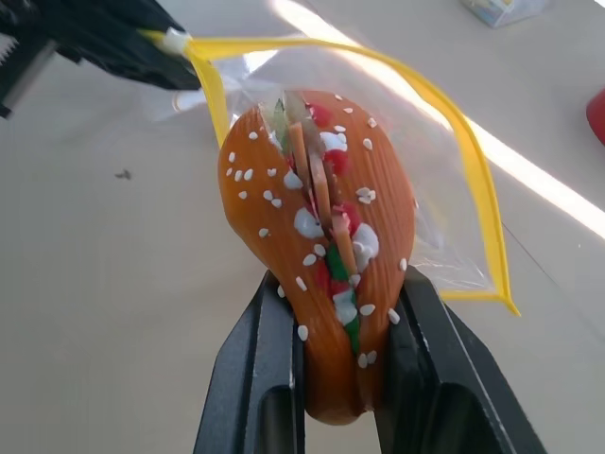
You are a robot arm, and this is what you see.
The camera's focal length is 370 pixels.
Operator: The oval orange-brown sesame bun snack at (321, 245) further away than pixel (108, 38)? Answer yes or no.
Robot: No
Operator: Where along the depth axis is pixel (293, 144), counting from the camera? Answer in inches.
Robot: 2.9 in
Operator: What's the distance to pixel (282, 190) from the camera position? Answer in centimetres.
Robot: 7.1 cm
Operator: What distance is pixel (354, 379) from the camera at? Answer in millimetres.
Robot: 65 mm
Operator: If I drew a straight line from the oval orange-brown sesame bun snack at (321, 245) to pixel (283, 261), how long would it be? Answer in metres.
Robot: 0.008 m
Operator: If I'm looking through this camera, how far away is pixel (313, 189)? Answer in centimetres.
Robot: 7.0 cm
